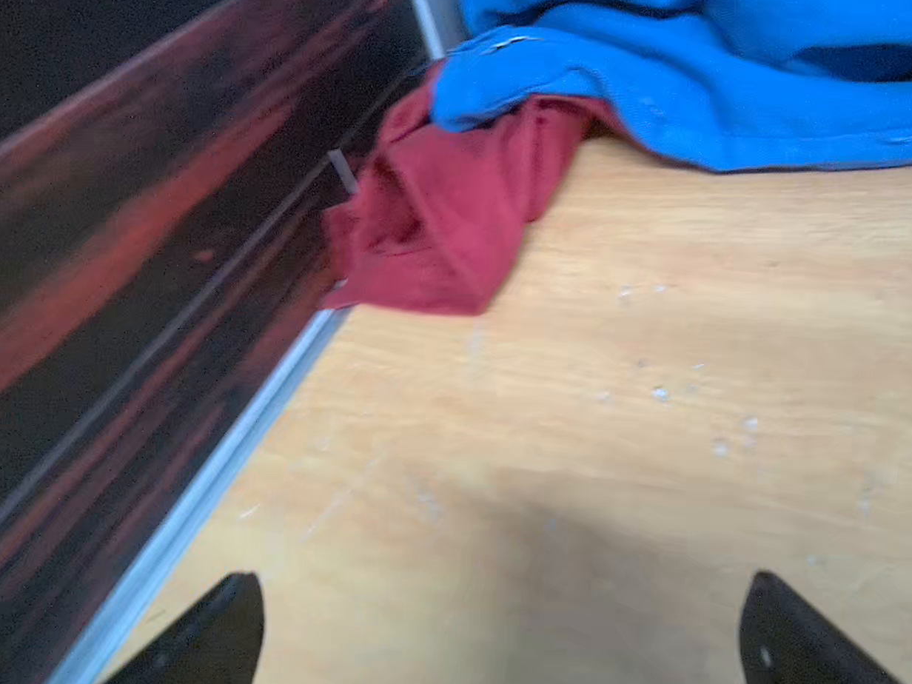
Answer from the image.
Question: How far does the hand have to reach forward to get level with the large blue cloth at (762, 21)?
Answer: 0.239 m

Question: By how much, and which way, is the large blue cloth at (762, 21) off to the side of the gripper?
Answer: right 0.155 m

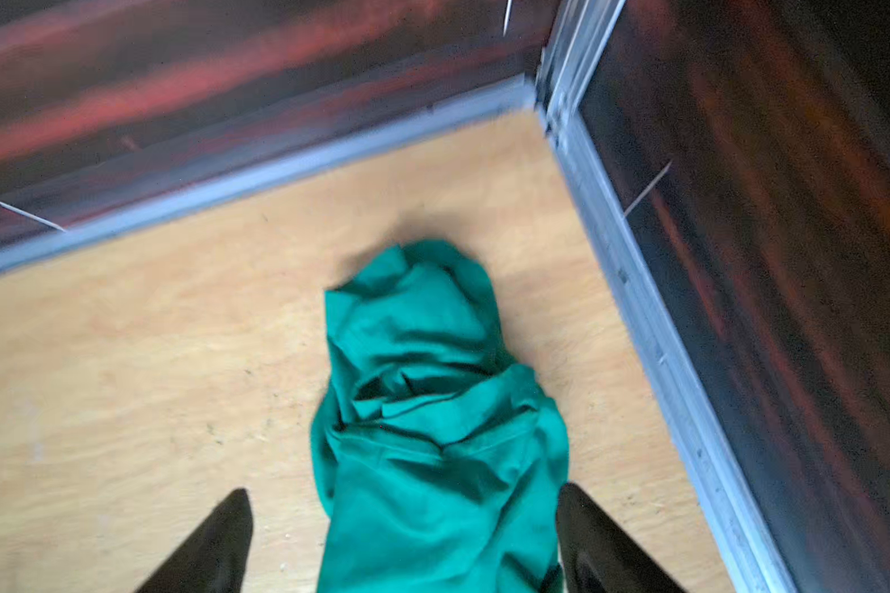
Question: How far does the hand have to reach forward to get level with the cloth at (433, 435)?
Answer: 0.098 m

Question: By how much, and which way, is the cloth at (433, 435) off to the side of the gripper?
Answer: right 0.027 m

